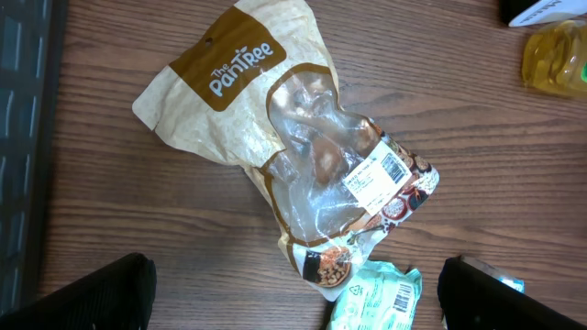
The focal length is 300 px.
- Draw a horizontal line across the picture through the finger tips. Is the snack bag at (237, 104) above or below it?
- In the picture, the snack bag at (237, 104) is above the finger tips.
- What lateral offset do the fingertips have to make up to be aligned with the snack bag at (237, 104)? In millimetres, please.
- Lining my fingers up with the snack bag at (237, 104) takes a sideways move of 38 millimetres left.
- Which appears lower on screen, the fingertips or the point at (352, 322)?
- The point at (352, 322) is lower in the picture.
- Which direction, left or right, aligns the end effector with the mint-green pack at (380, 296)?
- In the photo, the mint-green pack at (380, 296) is found to the right of the gripper.
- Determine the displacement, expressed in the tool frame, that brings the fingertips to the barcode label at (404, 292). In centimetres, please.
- The fingertips will meet the barcode label at (404, 292) after a gripper-frame move of 9.9 centimetres right, 14.6 centimetres down and 11.7 centimetres forward.
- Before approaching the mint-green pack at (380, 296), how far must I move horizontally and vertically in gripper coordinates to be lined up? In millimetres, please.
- To line the gripper up with the mint-green pack at (380, 296) in its own frame, it should move 75 millimetres right and 145 millimetres down.
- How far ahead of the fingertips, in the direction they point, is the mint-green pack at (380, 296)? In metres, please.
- Moving straight along its axis, the tool tip reaches the level of the mint-green pack at (380, 296) after 0.112 metres.
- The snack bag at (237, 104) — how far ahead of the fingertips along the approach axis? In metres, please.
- The along-axis distance from the fingertips to the snack bag at (237, 104) works out to 0.126 metres.
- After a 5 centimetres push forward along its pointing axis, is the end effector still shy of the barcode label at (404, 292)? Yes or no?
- yes
